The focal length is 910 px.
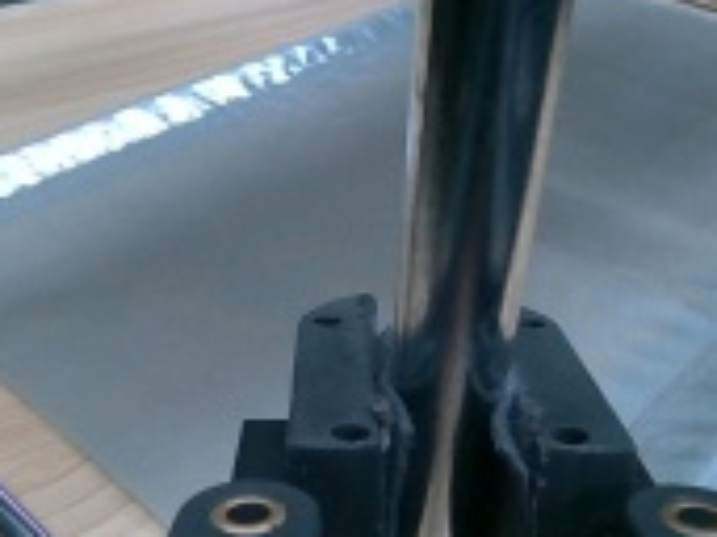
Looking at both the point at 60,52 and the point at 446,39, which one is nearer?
the point at 446,39

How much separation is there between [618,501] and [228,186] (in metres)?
0.280

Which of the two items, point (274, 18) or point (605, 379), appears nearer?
point (605, 379)

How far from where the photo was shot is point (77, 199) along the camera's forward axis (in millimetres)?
330

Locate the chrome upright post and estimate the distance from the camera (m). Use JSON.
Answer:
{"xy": [480, 136], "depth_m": 0.075}

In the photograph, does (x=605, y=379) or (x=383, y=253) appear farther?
(x=383, y=253)

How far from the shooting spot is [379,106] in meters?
0.406

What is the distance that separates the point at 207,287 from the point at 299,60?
7.34 inches

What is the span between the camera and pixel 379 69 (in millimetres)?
441

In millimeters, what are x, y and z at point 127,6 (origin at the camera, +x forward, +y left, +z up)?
(498, 125, 141)

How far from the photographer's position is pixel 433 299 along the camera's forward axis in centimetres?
8.3

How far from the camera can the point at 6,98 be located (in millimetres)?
398

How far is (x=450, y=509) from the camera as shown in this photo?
89 mm

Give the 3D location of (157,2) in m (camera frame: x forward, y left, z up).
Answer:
(0.504, 0.110, 0.145)

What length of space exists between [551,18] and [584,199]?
28.6cm

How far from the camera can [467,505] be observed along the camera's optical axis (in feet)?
0.294

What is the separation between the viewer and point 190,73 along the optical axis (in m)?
0.426

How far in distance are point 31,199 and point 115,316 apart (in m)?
0.080
